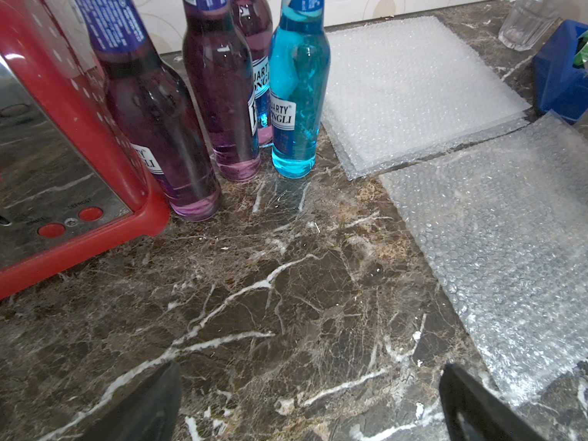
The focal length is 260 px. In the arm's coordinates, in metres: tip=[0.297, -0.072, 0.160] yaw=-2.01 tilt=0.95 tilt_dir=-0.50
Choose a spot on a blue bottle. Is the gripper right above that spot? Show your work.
Blue bottle: pixel (299, 45)
Where the gripper would land: (297, 376)
Offset right in the image ≈ -0.008 m
Offset up in the image ≈ 0.210 m
Image right, in the arm's axes = (cos(yaw), sin(yaw)) = (cos(-2.01), sin(-2.01)) = (-0.425, -0.905)
Image up, in the arm's axes = (-sin(yaw), cos(yaw)) = (0.905, -0.425)
Move = offset right * image right + offset up * image up = -0.008 * (-0.425, -0.905) + 0.210 * (0.905, -0.425) = (0.193, -0.082) m
Goal = tip + move = (0.297, -0.072) + (0.193, -0.082) = (0.490, -0.154) m
Distance to move = sqrt(0.193^2 + (-0.082)^2) = 0.210 m
Lined up (within 0.02 m)? 0.210 >= 0.02, so no
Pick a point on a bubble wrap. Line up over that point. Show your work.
Bubble wrap: pixel (551, 268)
Where the gripper would land: (297, 376)
Offset right in the image ≈ 0.296 m
Offset up in the image ≈ 0.102 m
Image right, in the arm's axes = (cos(yaw), sin(yaw)) = (cos(-2.01), sin(-2.01)) = (-0.425, -0.905)
Image up, in the arm's axes = (-sin(yaw), cos(yaw)) = (0.905, -0.425)
Move = offset right * image right + offset up * image up = 0.296 * (-0.425, -0.905) + 0.102 * (0.905, -0.425) = (-0.033, -0.311) m
Goal = tip + move = (0.297, -0.072) + (-0.033, -0.311) = (0.264, -0.383) m
Distance to move = sqrt((-0.033)^2 + (-0.311)^2) = 0.313 m
Lined up before the move (within 0.02 m)? 0.313 >= 0.02, so no
